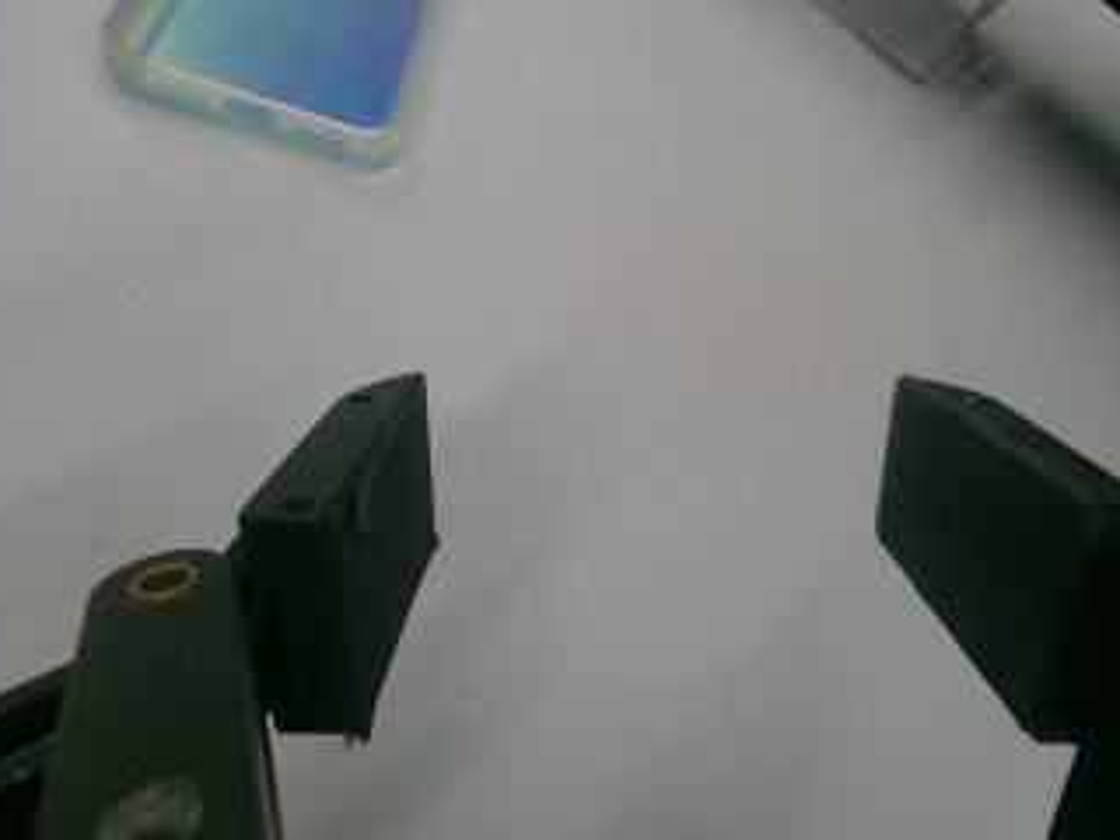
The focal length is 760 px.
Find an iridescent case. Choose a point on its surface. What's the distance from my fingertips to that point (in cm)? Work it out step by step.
Where the fingertips would meet: pixel (650, 463), depth ≈ 11.2 cm
Iridescent case: pixel (288, 68), depth ≈ 20.7 cm
Forward = object depth - fingertip depth = 20.7 - 11.2 = 9.5 cm
Right of the fingertips ≈ -9.0 cm
Down from the fingertips ≈ -10.3 cm
Straight-line distance = √(forward² + right² + down²) = √(9.5² + (-9.0)² + (-10.3)²) = 16.7 cm
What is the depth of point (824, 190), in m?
0.266
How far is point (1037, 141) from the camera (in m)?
0.339
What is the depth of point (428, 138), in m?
0.215
